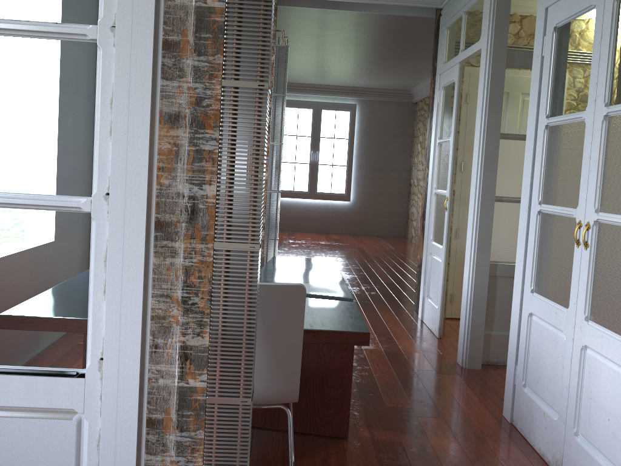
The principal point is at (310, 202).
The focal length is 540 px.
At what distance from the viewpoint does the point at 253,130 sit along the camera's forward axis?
1318mm

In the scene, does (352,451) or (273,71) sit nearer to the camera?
(352,451)

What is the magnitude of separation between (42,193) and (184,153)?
0.38 m

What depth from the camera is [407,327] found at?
4.56 m

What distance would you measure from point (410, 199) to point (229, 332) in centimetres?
993

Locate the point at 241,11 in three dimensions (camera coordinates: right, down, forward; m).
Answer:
(-0.17, -0.46, 1.30)

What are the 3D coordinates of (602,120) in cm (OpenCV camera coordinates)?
(119, -34, 219)

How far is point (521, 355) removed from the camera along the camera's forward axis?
2799 millimetres

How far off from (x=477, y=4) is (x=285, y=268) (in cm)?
233

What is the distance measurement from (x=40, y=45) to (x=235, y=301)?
81 cm

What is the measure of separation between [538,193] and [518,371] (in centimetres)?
95

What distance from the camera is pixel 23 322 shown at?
54.6 inches

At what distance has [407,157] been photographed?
1109 cm

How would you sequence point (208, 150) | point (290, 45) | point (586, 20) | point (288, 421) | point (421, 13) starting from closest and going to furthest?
point (208, 150)
point (288, 421)
point (586, 20)
point (421, 13)
point (290, 45)

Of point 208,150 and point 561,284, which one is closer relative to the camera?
point 208,150

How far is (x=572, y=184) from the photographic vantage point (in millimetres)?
2424

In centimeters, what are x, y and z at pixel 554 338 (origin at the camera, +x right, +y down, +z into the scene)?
(114, 63, 250)

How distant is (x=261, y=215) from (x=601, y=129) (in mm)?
1599

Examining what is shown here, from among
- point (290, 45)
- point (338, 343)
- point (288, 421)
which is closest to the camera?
point (288, 421)

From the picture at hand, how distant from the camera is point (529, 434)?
2.67 m

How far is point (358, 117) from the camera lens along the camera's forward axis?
1101 centimetres

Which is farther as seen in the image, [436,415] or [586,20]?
[436,415]

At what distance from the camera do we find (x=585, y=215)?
2.28m
